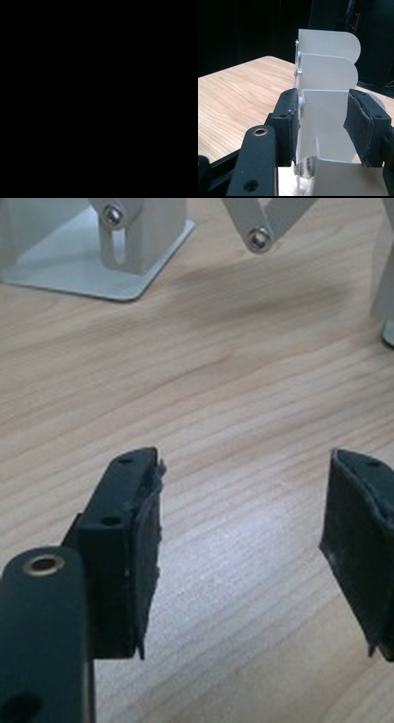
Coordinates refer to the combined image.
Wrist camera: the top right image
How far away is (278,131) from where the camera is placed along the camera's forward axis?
0.074 m

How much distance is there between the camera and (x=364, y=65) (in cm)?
172.2

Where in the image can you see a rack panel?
(324, 118)

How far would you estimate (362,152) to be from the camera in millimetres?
80

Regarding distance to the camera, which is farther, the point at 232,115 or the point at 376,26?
the point at 376,26

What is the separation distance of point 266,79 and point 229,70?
127 mm

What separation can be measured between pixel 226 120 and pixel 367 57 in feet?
5.298

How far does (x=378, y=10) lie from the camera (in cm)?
148.2

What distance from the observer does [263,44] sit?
4.810 ft

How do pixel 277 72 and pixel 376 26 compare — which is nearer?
pixel 277 72

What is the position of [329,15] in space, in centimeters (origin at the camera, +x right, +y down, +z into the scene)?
(27.0, -65.7, 138.5)

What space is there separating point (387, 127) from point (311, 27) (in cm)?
139.1

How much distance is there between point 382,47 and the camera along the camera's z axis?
1.490 metres

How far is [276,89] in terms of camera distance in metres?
0.477

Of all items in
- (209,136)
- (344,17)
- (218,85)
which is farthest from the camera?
(344,17)

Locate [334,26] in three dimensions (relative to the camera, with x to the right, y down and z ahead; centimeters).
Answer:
(32.0, -59.8, 146.3)

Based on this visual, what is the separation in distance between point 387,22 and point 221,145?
62.06 inches

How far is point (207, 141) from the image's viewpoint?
0.314 m
